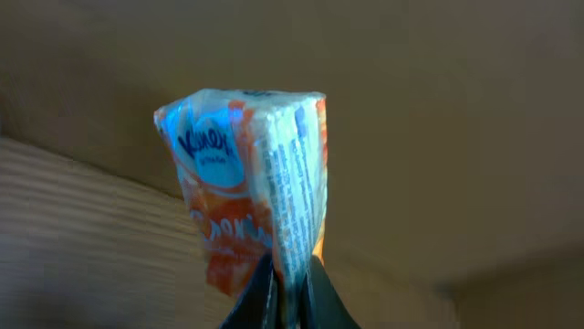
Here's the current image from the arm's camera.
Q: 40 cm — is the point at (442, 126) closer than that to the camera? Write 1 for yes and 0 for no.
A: 1
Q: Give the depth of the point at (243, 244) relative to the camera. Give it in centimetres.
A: roughly 9.7 cm
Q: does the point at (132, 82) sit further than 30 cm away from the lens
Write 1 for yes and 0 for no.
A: 0
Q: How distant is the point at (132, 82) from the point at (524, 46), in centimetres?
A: roughly 25.2 cm
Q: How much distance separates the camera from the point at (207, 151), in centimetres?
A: roughly 8.5 cm
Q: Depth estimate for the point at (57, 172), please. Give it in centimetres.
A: roughly 21.2 cm
